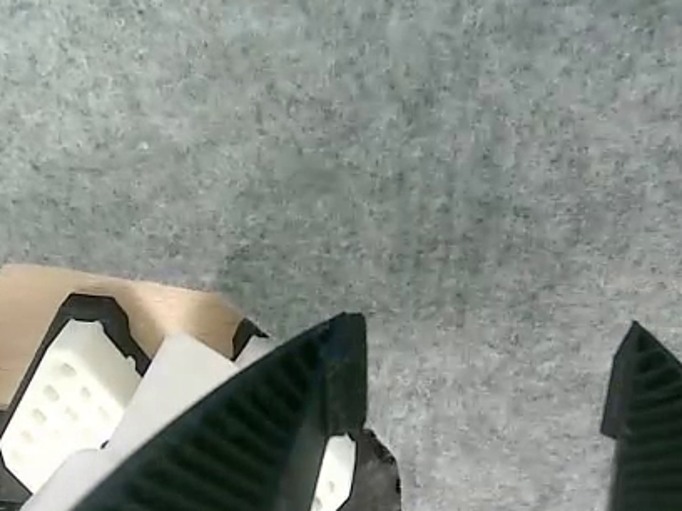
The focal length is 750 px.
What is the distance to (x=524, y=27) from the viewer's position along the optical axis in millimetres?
171

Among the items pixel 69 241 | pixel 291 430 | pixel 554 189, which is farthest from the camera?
pixel 69 241

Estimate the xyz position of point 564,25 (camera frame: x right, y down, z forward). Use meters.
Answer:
(0.052, -0.053, 0.169)

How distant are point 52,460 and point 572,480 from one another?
0.162m

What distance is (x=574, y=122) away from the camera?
0.180 meters

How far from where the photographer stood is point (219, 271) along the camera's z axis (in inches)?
8.61

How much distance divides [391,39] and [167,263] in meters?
0.092

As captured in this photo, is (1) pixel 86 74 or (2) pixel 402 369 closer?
(1) pixel 86 74

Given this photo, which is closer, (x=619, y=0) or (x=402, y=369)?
(x=619, y=0)

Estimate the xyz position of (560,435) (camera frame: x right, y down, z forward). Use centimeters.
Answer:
(6.8, 5.6, 23.1)

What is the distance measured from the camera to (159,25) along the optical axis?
0.608ft

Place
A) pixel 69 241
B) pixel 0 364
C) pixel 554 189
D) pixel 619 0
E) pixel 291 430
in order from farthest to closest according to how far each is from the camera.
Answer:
pixel 0 364 → pixel 69 241 → pixel 554 189 → pixel 619 0 → pixel 291 430

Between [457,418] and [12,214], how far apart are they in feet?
0.468

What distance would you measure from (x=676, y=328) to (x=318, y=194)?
0.107 meters

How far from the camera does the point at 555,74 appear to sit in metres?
0.175

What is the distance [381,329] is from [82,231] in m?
0.089

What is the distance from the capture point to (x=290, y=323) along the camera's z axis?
0.225m

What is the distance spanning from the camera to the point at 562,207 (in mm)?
193

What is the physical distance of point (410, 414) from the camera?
0.236 meters

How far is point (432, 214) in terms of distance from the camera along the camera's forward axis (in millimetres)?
200

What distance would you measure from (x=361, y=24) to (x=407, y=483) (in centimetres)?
15.0

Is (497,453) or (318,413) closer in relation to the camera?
(318,413)

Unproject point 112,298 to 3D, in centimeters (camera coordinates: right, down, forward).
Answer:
(-6.9, 1.3, 23.8)
